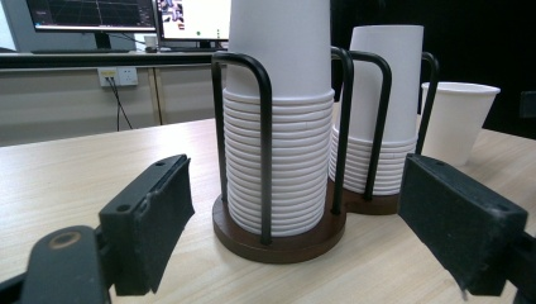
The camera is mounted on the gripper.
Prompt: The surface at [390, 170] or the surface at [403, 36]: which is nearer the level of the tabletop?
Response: the surface at [390, 170]

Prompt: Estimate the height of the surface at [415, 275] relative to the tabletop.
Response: 0.0 centimetres

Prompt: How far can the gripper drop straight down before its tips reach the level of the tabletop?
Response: 8.6 centimetres

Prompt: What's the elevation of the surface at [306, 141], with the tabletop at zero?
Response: 7.9 centimetres

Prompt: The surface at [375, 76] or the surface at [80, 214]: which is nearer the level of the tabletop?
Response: the surface at [80, 214]

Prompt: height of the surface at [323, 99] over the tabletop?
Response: 10.4 centimetres

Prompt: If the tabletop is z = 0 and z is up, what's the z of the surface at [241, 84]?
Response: 11.2 centimetres

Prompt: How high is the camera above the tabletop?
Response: 13.5 centimetres

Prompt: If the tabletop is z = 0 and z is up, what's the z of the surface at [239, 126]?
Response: 8.6 centimetres

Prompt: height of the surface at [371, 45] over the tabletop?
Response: 13.5 centimetres

